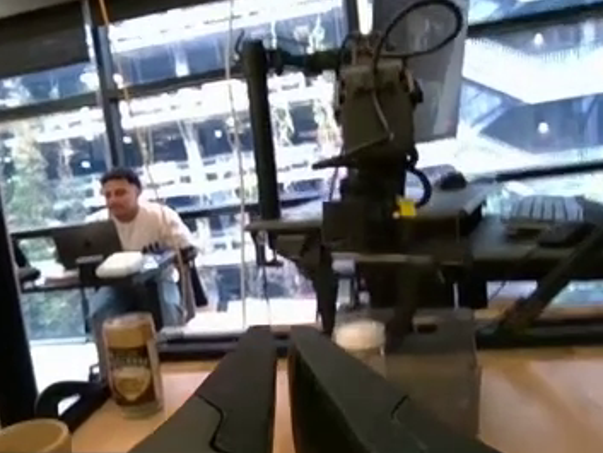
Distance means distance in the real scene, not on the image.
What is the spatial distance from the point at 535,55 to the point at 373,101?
3.305m

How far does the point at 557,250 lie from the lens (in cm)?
101.4

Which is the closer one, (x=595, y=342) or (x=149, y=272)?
(x=595, y=342)

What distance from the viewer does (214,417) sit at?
66 millimetres

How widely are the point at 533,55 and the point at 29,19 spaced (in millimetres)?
3012

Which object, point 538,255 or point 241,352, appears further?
point 538,255

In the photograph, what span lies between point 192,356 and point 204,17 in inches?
114.24

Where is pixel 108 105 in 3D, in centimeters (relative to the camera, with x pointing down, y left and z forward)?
(-75.8, 120.6, 334.3)

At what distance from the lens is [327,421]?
0.075 metres

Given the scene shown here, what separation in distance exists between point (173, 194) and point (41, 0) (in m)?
1.427

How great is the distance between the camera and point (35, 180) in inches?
133.59

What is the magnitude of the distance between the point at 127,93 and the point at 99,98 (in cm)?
17.9

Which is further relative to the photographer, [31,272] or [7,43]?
[7,43]

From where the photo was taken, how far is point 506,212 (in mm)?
1261

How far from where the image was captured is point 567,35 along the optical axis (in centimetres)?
340.4

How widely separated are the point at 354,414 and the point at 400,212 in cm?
46.5

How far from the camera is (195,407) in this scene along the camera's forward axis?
0.068m

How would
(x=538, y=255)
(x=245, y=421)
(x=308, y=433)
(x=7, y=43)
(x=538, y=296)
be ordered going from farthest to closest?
1. (x=7, y=43)
2. (x=538, y=255)
3. (x=538, y=296)
4. (x=308, y=433)
5. (x=245, y=421)

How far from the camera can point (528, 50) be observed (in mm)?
3425

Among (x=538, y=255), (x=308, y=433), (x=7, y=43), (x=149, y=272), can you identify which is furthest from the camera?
(x=7, y=43)

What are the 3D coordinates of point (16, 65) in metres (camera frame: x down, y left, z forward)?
(-1.029, 1.815, 3.327)

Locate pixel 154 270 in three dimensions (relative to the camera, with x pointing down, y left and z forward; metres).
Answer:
(0.176, 0.586, 2.133)

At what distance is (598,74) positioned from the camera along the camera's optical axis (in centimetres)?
341.6
